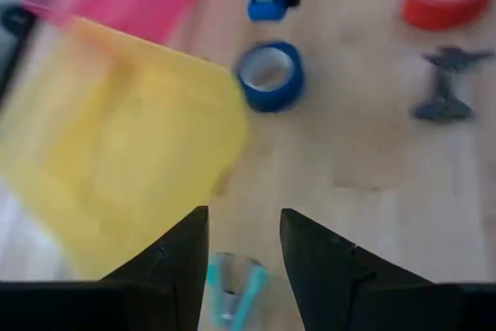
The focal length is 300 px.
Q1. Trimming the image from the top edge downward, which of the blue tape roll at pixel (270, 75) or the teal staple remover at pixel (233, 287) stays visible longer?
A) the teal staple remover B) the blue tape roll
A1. A)

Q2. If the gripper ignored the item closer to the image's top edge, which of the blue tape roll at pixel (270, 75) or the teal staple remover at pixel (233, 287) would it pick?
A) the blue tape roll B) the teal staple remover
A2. B)

